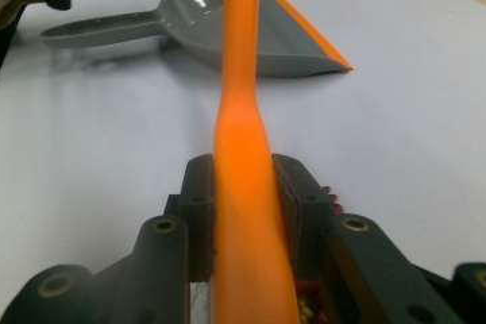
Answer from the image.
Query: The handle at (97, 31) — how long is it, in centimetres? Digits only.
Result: 10.0
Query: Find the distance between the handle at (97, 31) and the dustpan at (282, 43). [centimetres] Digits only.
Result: 16.6
